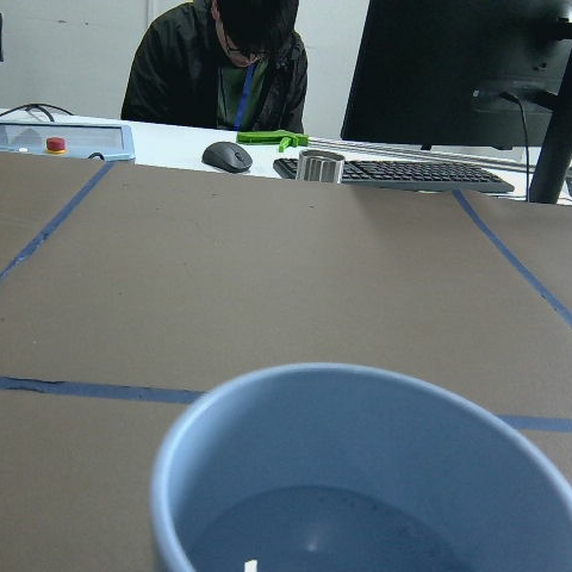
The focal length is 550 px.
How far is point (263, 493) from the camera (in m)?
0.162
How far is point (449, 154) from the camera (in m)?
1.205
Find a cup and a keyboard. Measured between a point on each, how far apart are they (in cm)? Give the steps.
Cup: at (317, 166), depth ≈ 66.2 cm
Keyboard: at (412, 175), depth ≈ 103.0 cm
Gap across the image ≈ 22.3 cm
Depth gap = 103.0 - 66.2 = 36.8 cm
Straight-line distance = √(gap across the image² + depth gap²) = √(22.3² + 36.8²) = 43.0 cm
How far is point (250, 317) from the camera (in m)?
0.360
